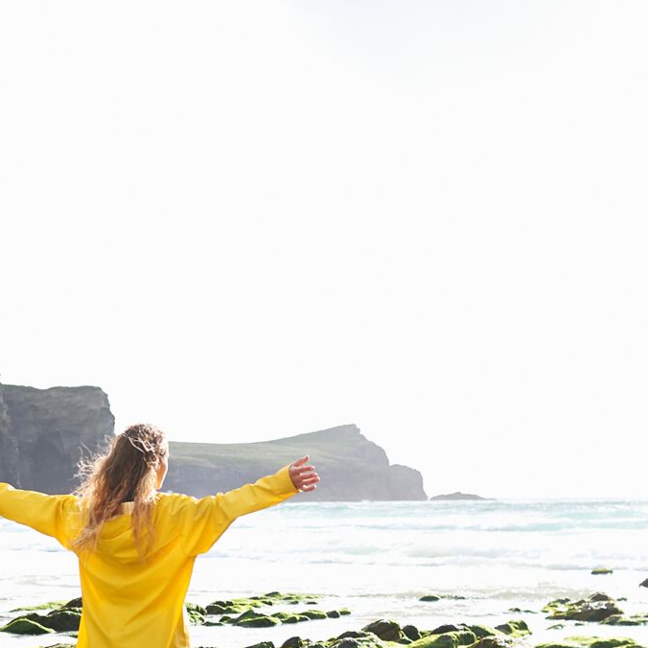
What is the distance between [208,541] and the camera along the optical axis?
4107 mm

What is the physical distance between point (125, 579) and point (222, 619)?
15805mm

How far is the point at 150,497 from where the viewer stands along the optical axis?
4.12 m

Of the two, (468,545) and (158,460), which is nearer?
(158,460)

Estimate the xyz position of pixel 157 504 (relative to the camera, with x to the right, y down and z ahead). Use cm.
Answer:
(-70, 76, 409)

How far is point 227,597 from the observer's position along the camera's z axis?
24.5m

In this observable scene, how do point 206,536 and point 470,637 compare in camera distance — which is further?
point 470,637

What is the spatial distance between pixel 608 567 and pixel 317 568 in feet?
34.3

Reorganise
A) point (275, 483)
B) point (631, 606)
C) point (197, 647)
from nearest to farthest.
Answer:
point (275, 483)
point (197, 647)
point (631, 606)

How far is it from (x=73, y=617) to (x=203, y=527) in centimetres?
1396

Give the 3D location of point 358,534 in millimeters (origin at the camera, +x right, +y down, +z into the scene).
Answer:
(1931, 11980, 55270)

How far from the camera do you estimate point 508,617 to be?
19.4 m

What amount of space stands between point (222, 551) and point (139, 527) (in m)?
42.3

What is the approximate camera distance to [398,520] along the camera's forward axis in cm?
6964

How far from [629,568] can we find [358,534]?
22.7 metres

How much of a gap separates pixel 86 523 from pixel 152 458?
15.5 inches

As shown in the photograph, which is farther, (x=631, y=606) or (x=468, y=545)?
(x=468, y=545)

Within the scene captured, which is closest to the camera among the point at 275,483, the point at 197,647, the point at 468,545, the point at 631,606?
the point at 275,483

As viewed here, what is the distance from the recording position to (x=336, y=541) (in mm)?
50519

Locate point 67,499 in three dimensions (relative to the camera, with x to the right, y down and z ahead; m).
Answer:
(-1.13, 0.78, 4.31)

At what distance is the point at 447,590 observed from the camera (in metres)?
26.2

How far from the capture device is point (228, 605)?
21121 mm

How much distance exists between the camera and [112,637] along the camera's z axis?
4002mm
